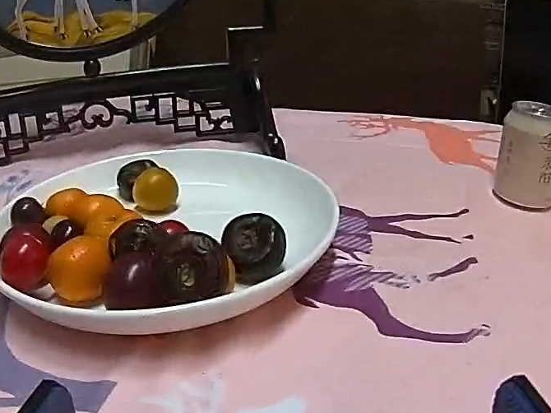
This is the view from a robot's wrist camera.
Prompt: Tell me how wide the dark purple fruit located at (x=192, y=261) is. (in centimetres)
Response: 3.7cm.

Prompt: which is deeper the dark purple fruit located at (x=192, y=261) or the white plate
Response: The white plate.

